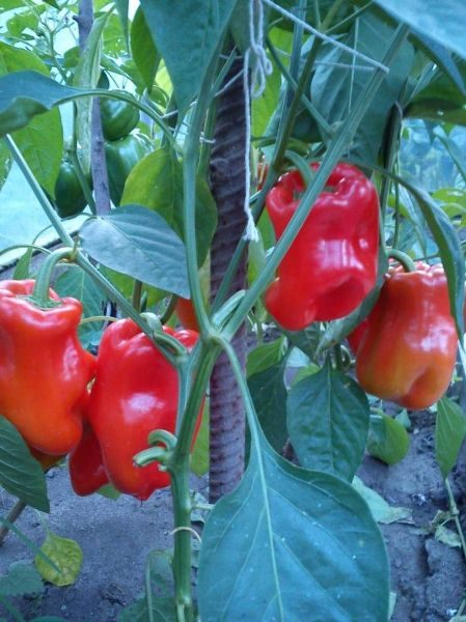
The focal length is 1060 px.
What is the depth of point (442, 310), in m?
0.686
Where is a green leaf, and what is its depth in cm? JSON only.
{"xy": [291, 549], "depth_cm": 49.4}
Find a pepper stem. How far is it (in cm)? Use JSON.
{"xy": [47, 276], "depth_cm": 58.8}
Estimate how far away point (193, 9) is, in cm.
42.2
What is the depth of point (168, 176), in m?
0.645
